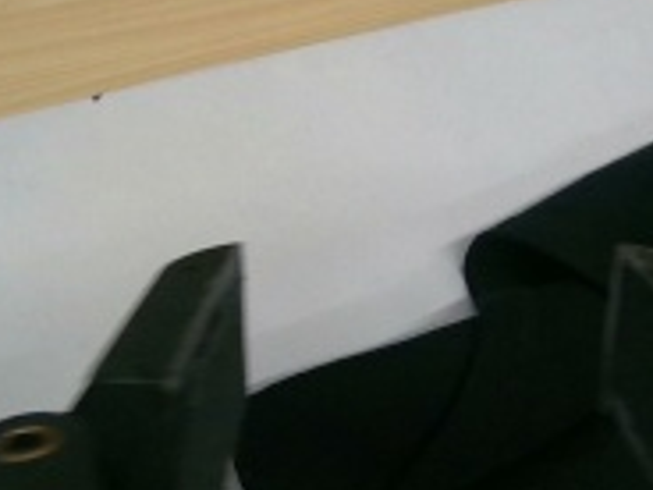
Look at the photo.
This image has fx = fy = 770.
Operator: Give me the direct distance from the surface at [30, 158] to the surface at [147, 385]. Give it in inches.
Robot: 7.5in
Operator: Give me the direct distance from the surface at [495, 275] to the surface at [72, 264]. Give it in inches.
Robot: 4.9in
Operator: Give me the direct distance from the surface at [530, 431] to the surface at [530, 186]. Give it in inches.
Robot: 3.8in
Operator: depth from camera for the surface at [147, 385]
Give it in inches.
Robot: 2.8in
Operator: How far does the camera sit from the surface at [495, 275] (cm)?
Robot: 23.5cm
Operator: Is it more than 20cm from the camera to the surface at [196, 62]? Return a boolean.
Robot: true
